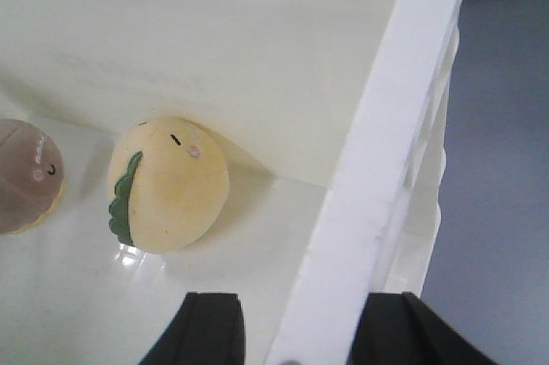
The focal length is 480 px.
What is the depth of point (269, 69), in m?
0.239
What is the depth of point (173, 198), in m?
0.323
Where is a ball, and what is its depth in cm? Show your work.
Pixel: (22, 175)
Endpoints: (26, 122), (26, 228)
Size in the image = 228 - 122 = 106 px
True size ≈ 8.2 cm
Distance = focal length · true size / size in the image = 480 · 8.2 / 106 = 37.1 cm
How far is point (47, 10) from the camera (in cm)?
27.2
